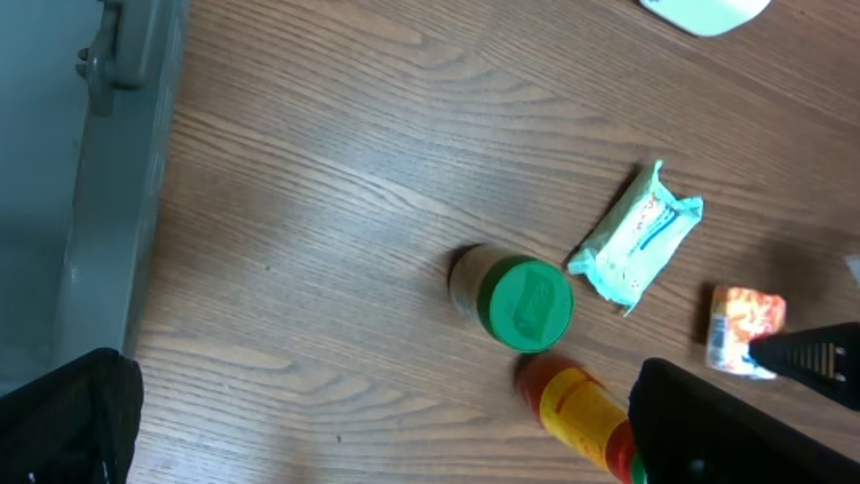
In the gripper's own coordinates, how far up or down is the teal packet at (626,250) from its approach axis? Down: 16.4 centimetres
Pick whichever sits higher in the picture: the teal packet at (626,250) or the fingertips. The teal packet at (626,250)
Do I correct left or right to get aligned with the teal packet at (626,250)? Right
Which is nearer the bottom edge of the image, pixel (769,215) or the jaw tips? The jaw tips
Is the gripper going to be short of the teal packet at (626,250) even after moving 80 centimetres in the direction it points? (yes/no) No
